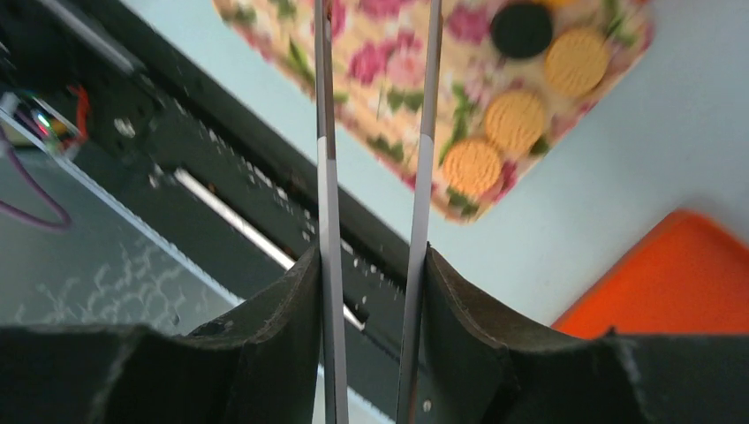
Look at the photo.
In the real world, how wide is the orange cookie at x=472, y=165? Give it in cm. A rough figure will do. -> About 4 centimeters.
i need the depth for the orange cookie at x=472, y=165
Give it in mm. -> The depth is 316 millimeters.
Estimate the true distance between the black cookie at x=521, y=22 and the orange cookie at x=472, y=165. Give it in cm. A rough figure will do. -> That's roughly 11 centimeters.
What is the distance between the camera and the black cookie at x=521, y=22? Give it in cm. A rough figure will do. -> Somewhere near 29 centimeters.
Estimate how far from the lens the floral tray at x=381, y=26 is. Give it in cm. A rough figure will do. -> The camera is 31 centimeters from the floral tray at x=381, y=26.
